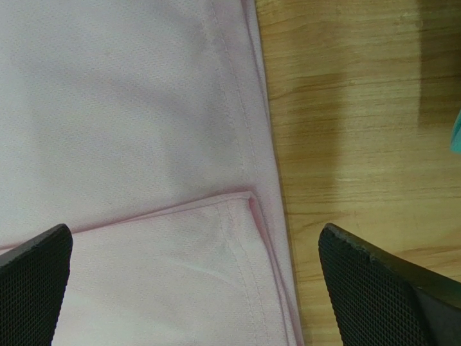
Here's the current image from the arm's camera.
- right shift needed to reach the folded pink hem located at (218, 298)? (Y/N)
- Y.
- Distance from the jaw tips to the folded pink hem along the approach axis? Give it in m.
- 0.014 m.
